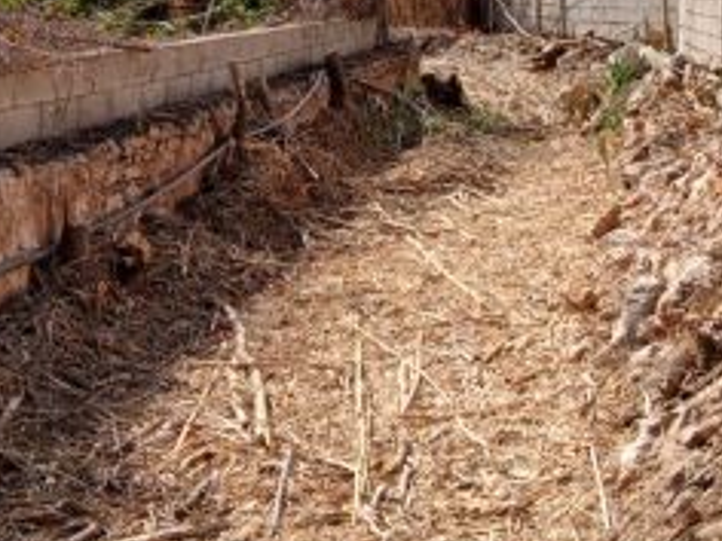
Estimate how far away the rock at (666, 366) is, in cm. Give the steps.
Edge pixels: (639, 365), (703, 365)
Actual size: about 17.1 cm
Size in the image = 703 - 639 = 64 px
Focal length: about 1550 px
Depth = focal length * actual size / size in the image = 1550 * 17.1 / 64 = 414.1 cm
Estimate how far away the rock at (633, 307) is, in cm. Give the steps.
Edge pixels: (651, 275), (620, 347)
Actual size: about 24.2 cm
Size in the image = sqrt((651 - 620)^2 + (347 - 275)^2) = 78 px
Depth = focal length * actual size / size in the image = 1550 * 24.2 / 78 = 480.9 cm
